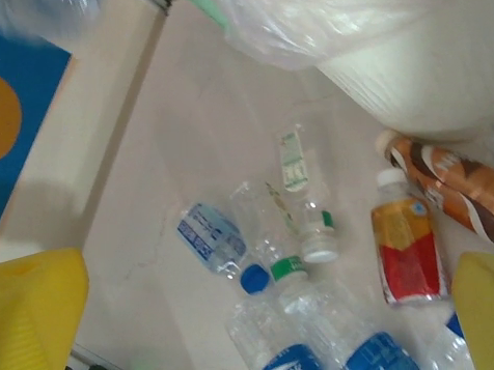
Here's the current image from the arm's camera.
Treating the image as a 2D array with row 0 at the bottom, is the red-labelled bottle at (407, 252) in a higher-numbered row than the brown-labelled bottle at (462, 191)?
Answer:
no
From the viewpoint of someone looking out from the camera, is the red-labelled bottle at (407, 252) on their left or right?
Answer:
right
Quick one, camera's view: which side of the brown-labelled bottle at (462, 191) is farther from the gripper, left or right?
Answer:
right
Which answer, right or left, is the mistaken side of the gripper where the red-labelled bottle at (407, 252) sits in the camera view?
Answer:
left
